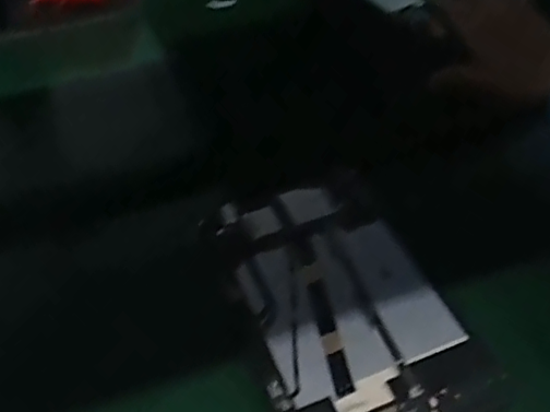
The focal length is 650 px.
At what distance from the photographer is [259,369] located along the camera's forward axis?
442 millimetres

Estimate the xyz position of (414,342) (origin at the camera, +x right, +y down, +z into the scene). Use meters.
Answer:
(0.096, 0.095, 0.446)

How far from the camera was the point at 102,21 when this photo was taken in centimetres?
83.2

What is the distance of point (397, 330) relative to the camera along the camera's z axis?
0.450 metres

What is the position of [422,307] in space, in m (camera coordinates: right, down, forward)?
(0.107, 0.074, 0.467)

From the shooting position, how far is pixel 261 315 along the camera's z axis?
470mm

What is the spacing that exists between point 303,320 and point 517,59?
1.051ft

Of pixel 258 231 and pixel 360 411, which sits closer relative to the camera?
pixel 360 411

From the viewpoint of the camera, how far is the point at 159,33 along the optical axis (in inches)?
32.87

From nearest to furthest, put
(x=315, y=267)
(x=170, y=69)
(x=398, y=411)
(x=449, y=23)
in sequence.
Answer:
(x=398, y=411), (x=315, y=267), (x=449, y=23), (x=170, y=69)

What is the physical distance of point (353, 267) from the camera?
48.7 cm

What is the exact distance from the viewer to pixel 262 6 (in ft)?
2.553

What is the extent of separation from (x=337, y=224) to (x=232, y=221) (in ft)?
0.283

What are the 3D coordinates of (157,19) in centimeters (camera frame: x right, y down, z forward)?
(-15.2, -24.2, 83.8)

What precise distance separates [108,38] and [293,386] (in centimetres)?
58.2

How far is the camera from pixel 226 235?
52.2cm

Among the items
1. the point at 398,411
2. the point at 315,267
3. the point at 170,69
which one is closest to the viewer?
the point at 398,411

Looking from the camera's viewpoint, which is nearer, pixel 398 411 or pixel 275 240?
pixel 398 411

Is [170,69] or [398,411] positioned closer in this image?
[398,411]

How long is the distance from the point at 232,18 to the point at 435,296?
0.465m

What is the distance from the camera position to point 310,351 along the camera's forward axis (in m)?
0.442

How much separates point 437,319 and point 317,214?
0.136 metres

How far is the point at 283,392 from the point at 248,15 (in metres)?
0.509
